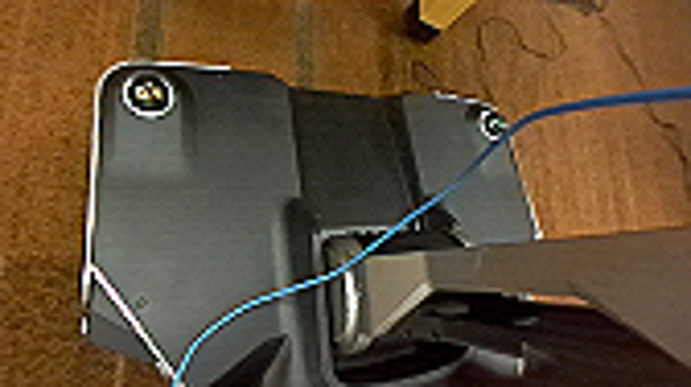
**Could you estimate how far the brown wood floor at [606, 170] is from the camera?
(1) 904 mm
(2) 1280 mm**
2

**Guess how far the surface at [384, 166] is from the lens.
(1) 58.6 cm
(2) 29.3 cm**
1

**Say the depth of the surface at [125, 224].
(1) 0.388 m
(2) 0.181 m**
1

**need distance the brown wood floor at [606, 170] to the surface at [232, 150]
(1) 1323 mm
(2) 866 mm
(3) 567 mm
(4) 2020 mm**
1

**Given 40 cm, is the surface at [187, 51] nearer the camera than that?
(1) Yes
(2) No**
2

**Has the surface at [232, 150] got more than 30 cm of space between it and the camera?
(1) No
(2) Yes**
2

